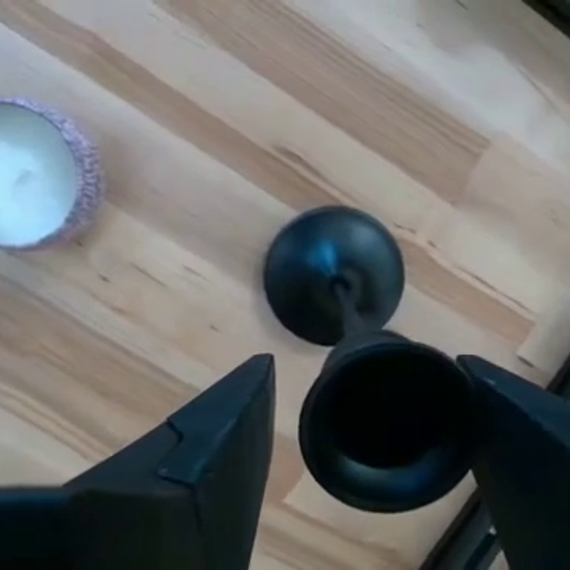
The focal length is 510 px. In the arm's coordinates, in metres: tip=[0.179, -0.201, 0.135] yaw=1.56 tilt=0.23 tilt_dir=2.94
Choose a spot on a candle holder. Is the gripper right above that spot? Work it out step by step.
Candle holder: at (387, 437)
Where the gripper would land: (374, 371)
Offset right in the picture ≈ 0.001 m
Offset up in the picture ≈ -0.011 m
Picture right, in the arm's axes = (cos(yaw), sin(yaw)) = (cos(1.56), sin(1.56)) = (0.011, 1.000)
Picture up, in the arm's axes = (-sin(yaw), cos(yaw)) = (-1.000, 0.011)
Move = offset right × picture right + offset up × picture up = 0.001 × (0.011, 1.000) + (-0.011) × (-1.000, 0.011) = (0.011, 0.001) m
Goal = tip + move = (0.179, -0.201) + (0.011, 0.001) = (0.190, -0.200) m
Distance to move = √(0.011² + 0.001²) = 0.011 m
Lined up (within 0.02 m)? 0.011 < 0.02, so yes
